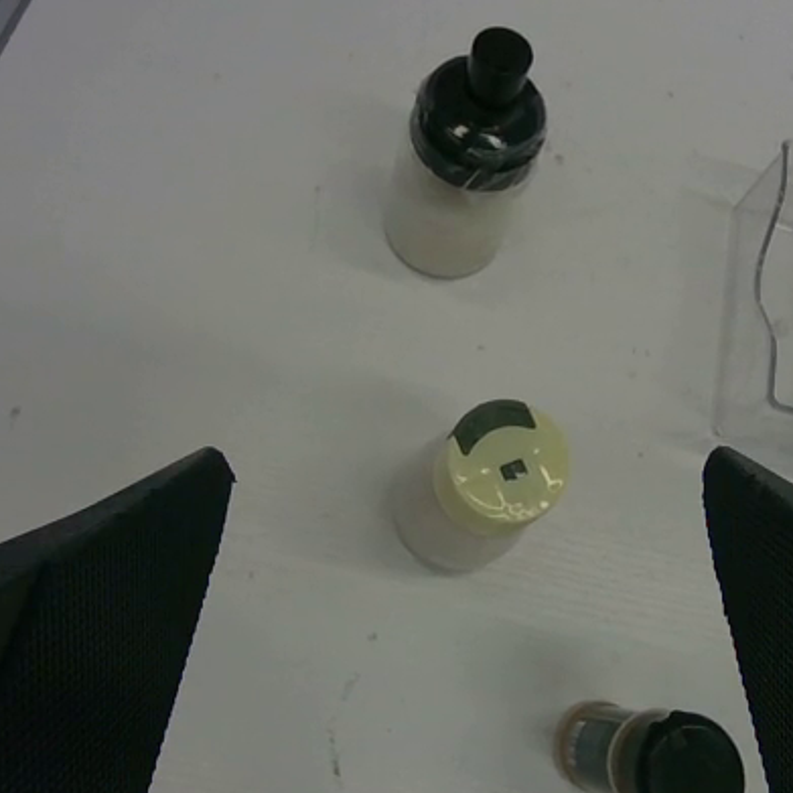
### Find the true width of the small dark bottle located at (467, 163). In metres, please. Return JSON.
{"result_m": 0.052}

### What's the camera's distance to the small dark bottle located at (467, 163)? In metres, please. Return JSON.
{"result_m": 0.326}

